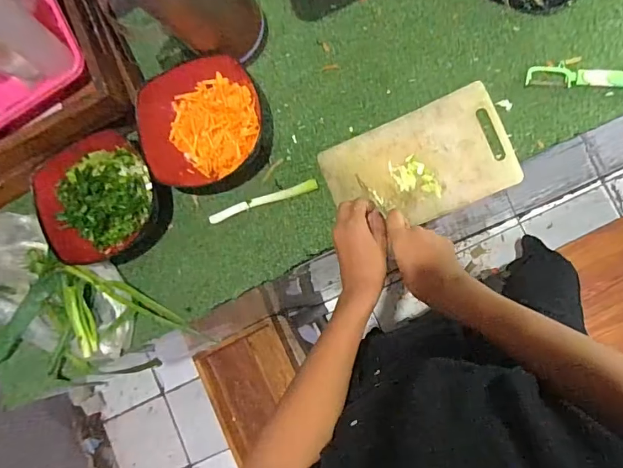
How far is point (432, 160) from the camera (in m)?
0.591
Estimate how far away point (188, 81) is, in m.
0.613
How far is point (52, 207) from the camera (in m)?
0.631
